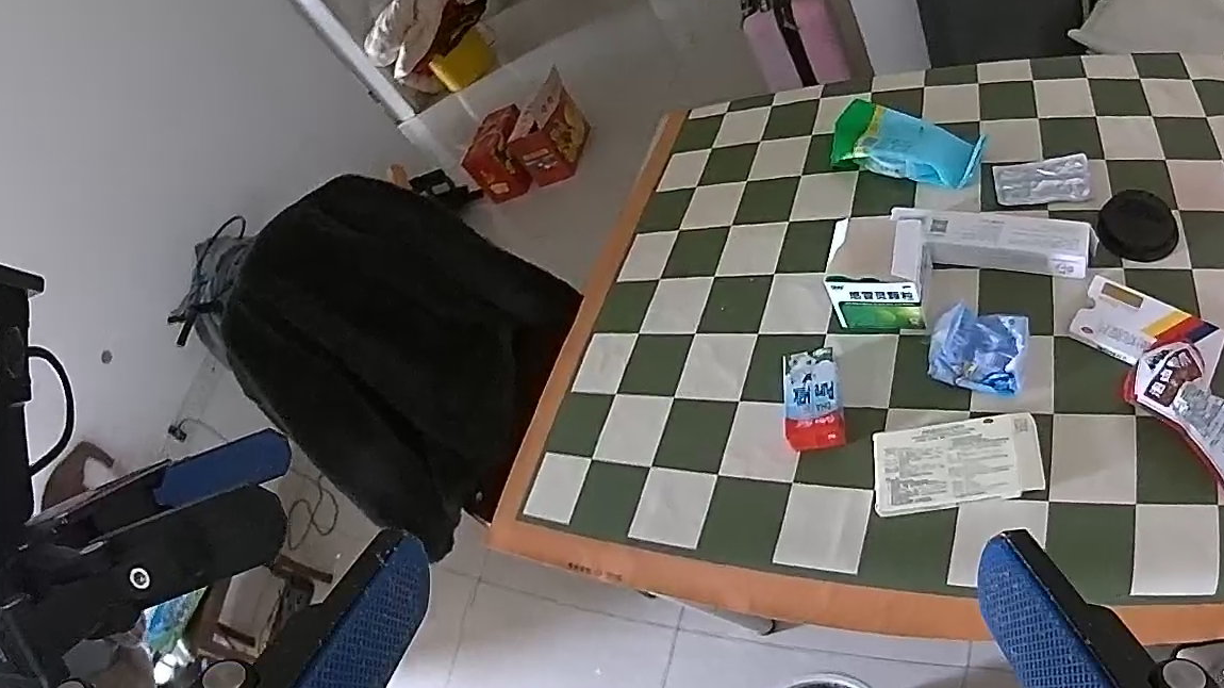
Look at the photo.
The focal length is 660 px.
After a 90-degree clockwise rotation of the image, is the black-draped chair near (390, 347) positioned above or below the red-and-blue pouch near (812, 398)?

above

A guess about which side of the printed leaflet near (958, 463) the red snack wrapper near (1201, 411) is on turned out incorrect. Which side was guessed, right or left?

left

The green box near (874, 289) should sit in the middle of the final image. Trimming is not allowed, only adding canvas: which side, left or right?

right

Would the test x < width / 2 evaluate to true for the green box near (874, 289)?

no

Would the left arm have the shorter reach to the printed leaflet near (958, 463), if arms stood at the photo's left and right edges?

no

